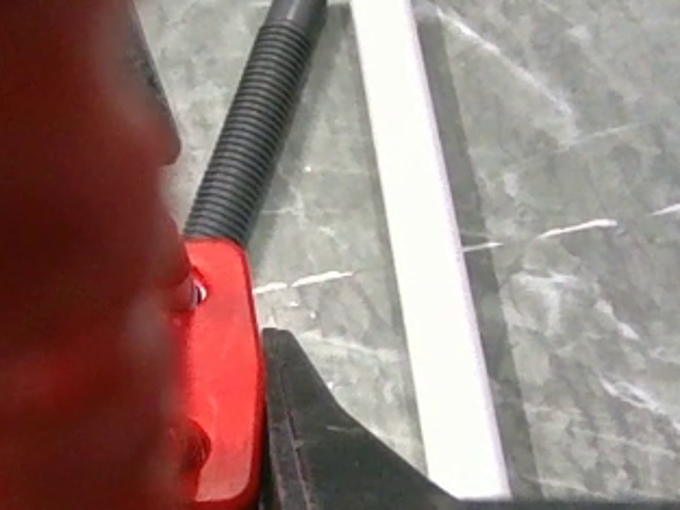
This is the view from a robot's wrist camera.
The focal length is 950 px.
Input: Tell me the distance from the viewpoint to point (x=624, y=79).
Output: 37.2 cm.
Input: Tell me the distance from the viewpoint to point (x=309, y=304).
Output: 37.6 cm.
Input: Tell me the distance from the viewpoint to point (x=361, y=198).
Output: 38.6 cm.
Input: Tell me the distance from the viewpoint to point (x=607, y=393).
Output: 33.5 cm.
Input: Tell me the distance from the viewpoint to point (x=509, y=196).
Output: 36.9 cm.
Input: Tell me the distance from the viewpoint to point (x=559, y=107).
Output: 37.6 cm.
